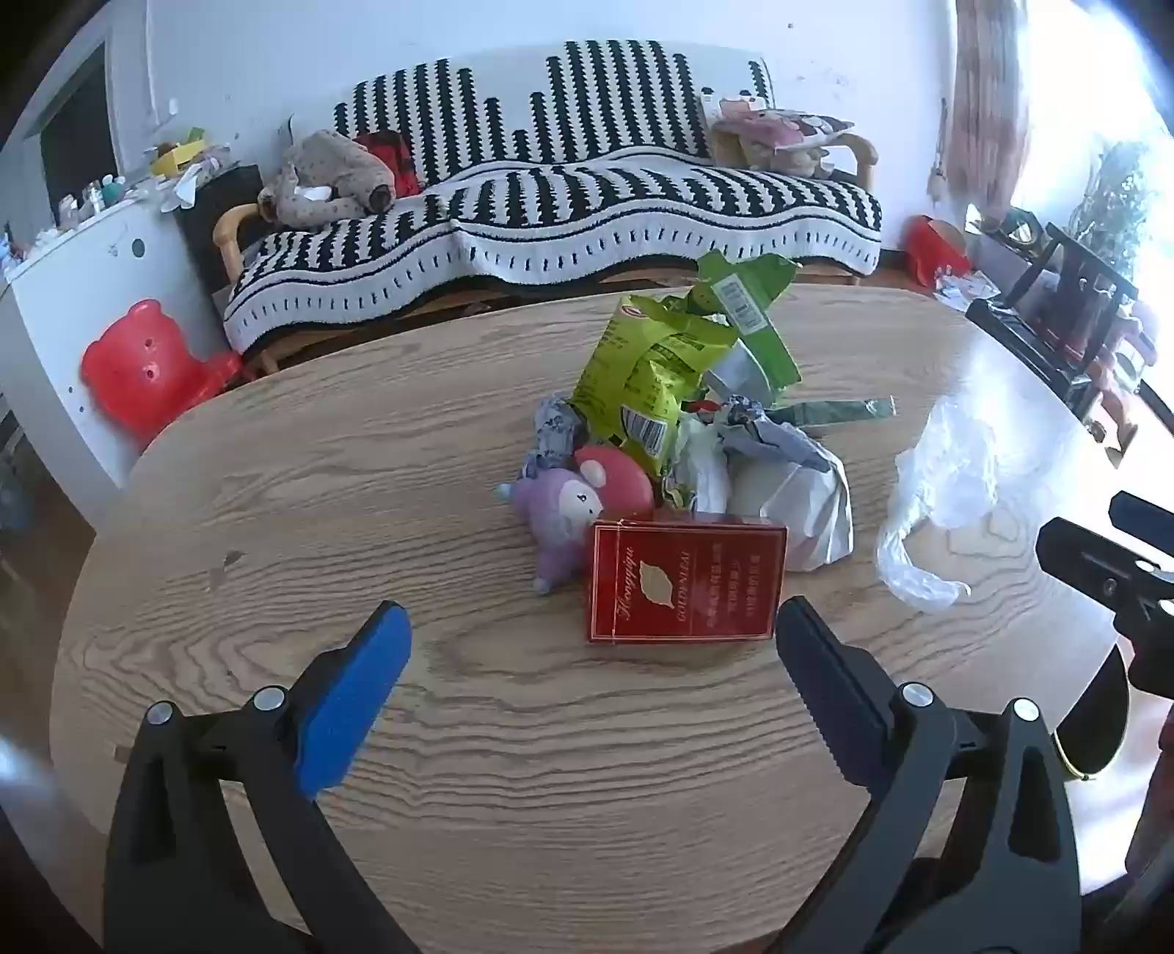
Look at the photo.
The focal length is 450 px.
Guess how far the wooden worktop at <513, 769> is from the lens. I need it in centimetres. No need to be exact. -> About 17cm.
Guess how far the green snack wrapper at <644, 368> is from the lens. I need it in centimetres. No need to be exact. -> About 21cm.
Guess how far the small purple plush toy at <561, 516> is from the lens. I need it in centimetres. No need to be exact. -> About 22cm.
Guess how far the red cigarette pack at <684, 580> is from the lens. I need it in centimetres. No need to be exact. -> About 19cm.
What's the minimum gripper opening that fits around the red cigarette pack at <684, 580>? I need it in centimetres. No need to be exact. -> Probably around 6cm.
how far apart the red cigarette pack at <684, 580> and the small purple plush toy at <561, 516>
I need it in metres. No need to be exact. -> Around 0.07m.
